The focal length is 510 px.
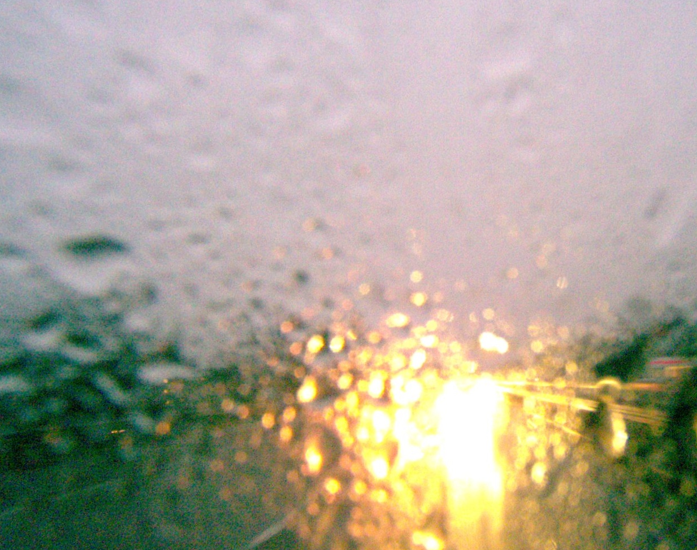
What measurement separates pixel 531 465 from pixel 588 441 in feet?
9.64

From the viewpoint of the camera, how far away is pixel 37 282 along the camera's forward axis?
2025 cm

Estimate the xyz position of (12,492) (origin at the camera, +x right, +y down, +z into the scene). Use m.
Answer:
(-5.77, 3.87, 9.72)

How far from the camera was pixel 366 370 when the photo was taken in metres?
62.0

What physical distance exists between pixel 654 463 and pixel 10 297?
82.1ft

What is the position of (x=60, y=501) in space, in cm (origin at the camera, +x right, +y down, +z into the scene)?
(-439, 356, 844)

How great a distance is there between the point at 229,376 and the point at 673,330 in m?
40.5

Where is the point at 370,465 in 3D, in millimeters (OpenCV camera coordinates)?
(431, 3725, 9735)

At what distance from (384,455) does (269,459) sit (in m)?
2.66

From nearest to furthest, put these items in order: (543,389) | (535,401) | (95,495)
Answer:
(95,495)
(543,389)
(535,401)

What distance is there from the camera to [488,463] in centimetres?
886

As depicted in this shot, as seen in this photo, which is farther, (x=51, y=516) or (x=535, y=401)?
(x=535, y=401)

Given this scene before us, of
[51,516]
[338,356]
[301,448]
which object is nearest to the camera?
[51,516]

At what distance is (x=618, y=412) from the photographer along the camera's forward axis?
34.2ft

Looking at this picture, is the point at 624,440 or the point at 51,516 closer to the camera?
the point at 51,516

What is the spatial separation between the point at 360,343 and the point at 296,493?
174ft

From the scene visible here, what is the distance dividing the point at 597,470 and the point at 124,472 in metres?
9.49

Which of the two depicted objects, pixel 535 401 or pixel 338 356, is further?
pixel 338 356

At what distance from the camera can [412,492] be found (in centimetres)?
710

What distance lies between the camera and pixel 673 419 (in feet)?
28.4

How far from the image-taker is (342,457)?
11015mm

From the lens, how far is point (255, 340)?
43.7m

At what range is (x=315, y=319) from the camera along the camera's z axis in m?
46.6
